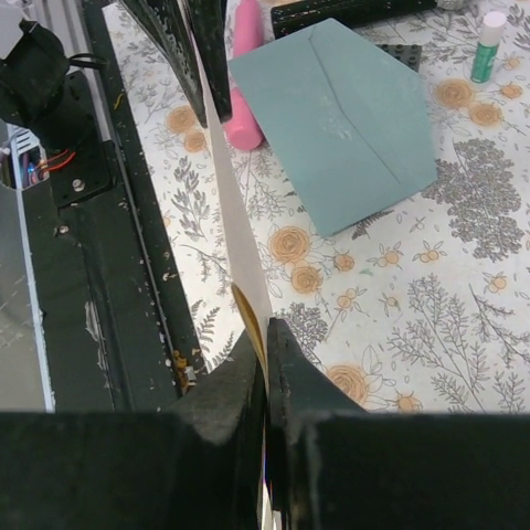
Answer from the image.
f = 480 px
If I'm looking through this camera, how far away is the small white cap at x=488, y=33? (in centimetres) approximately 43.0 centimetres
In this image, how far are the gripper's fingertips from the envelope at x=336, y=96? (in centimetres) approximately 40.1 centimetres
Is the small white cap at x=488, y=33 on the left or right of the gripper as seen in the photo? right
